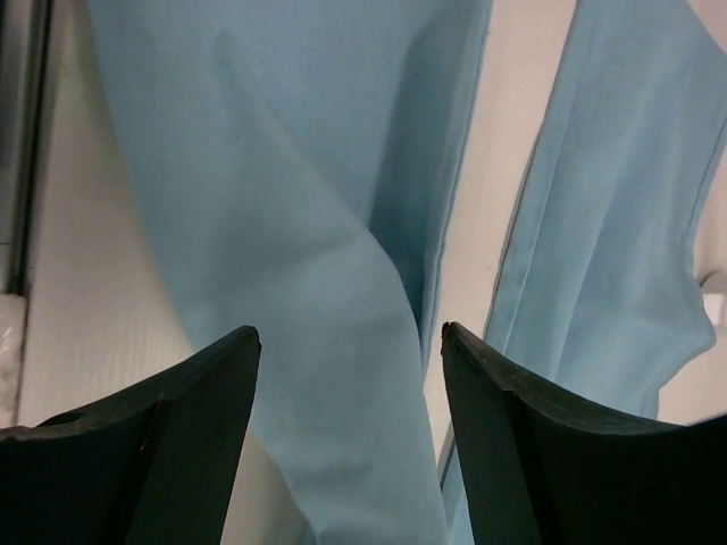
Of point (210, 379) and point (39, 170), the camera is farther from point (39, 170).
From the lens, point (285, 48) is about 9 in away.
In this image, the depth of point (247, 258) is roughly 9 in.
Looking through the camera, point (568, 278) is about 12 in away.
